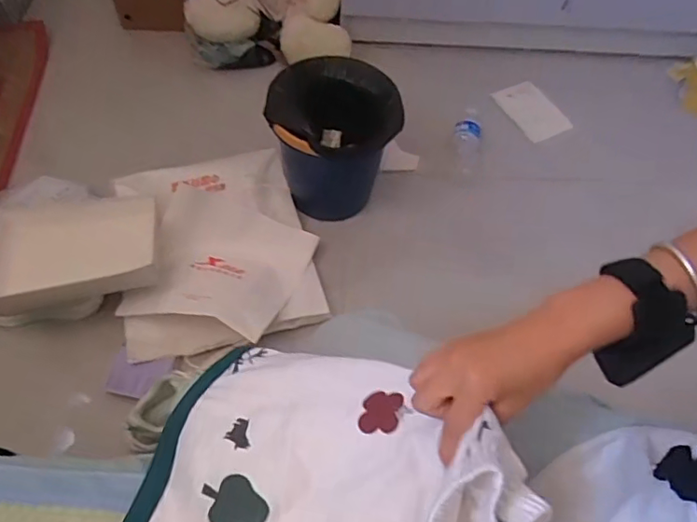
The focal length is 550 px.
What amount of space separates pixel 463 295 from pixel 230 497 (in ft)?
3.950

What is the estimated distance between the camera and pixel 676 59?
172.2 centimetres

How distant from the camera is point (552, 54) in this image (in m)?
1.749

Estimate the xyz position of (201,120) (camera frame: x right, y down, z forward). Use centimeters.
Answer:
(-46.9, -44.6, 174.5)

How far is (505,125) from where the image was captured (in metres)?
1.517

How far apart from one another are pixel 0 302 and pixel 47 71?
995 mm

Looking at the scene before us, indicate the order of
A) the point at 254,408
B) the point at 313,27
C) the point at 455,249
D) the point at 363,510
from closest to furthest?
the point at 363,510 < the point at 254,408 < the point at 455,249 < the point at 313,27

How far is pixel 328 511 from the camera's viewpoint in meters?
0.402

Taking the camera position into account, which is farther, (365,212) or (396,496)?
(365,212)

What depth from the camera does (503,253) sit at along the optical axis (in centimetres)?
149.3

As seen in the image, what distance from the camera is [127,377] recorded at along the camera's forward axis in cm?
102.1

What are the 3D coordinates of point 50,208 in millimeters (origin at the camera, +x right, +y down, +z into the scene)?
(-644, -114, 1186)

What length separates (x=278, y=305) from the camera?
3.595ft

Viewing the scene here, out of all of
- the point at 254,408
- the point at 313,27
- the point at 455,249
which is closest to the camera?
the point at 254,408

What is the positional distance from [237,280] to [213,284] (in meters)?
0.054

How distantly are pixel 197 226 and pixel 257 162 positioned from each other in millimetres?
229

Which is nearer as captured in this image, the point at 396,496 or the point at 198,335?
the point at 396,496

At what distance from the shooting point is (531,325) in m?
0.392

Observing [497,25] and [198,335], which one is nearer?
[198,335]

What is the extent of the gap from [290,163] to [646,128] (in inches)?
40.51

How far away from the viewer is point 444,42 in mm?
1727

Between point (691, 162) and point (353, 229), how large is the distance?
37.67 inches

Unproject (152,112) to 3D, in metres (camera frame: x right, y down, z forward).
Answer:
(-0.623, -0.473, 1.744)
